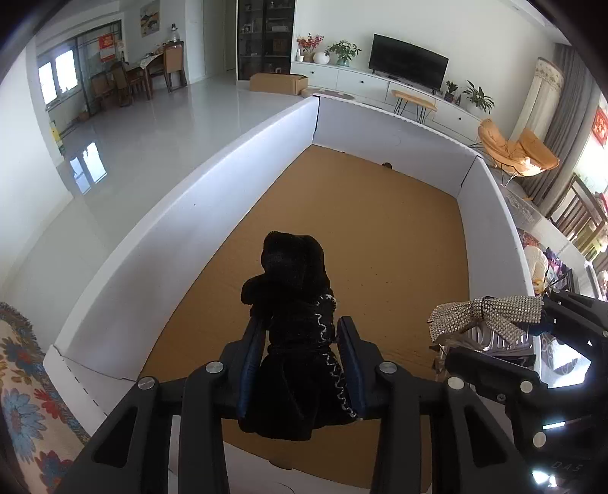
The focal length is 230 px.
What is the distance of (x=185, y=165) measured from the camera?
1.34 meters

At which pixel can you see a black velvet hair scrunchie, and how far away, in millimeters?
(295, 289), 108 millimeters

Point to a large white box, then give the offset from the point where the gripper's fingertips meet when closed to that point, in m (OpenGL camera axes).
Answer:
(182, 213), offset (-0.095, 0.076, -0.043)

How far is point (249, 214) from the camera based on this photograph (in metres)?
0.28

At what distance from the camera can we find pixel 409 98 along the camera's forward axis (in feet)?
5.77

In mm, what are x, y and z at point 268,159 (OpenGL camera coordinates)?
(-38, 132, -276)

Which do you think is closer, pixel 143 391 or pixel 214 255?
pixel 143 391

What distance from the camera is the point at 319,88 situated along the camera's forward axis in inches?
88.31

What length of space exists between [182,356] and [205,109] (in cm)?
260.3

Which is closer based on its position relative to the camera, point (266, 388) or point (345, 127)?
point (266, 388)

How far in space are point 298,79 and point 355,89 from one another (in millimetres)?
661

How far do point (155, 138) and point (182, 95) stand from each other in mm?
1502

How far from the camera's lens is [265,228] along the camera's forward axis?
0.871ft

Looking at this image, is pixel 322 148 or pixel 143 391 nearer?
pixel 143 391

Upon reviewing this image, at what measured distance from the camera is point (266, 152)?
0.869 ft

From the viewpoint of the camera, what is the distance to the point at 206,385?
2.56 inches

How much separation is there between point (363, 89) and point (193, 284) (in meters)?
2.84

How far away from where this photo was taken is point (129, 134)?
172.3 centimetres

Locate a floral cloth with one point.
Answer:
(23,399)

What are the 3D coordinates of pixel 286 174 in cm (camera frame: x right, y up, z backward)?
(-1.8, 13.2, -33.0)
